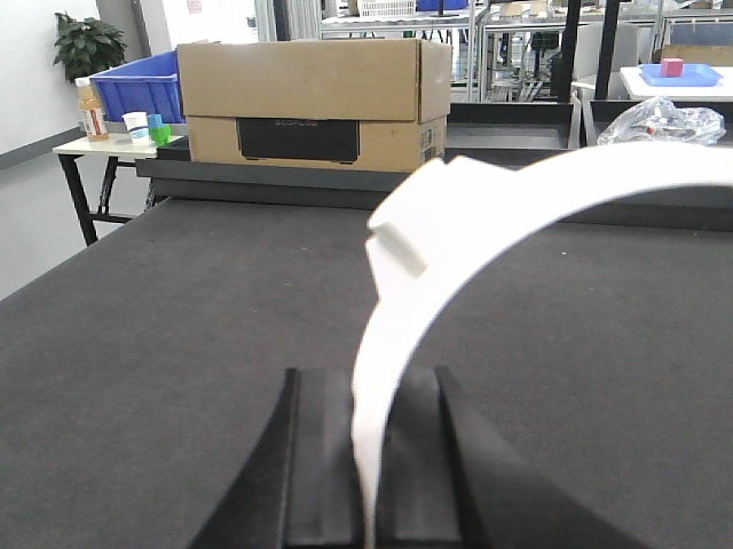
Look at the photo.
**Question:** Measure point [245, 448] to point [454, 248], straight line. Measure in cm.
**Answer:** 48.9 cm

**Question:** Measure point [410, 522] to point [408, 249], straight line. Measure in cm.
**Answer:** 4.5 cm

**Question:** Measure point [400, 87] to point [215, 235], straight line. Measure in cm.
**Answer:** 39.7 cm

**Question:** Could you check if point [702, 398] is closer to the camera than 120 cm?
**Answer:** yes

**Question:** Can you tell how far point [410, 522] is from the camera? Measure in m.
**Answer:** 0.076 m

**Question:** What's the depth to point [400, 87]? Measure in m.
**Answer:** 0.940 m

